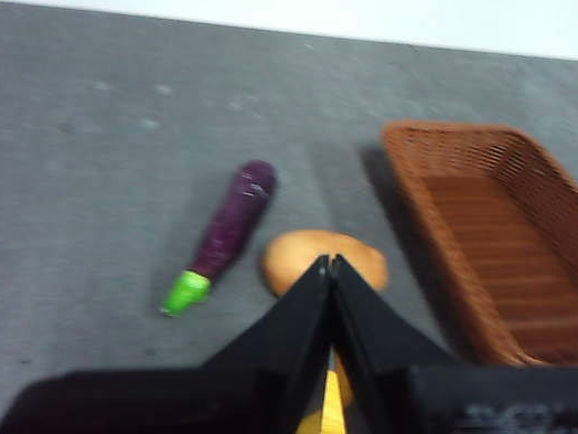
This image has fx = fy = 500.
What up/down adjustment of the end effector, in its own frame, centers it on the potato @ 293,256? The gripper should go 11.4cm down.
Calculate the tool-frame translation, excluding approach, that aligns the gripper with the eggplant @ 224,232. You'd move 8.2cm to the left and 10.9cm down.
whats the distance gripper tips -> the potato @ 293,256 About 23.5cm from the potato @ 293,256.
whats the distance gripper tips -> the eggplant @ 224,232 About 26.8cm from the eggplant @ 224,232.
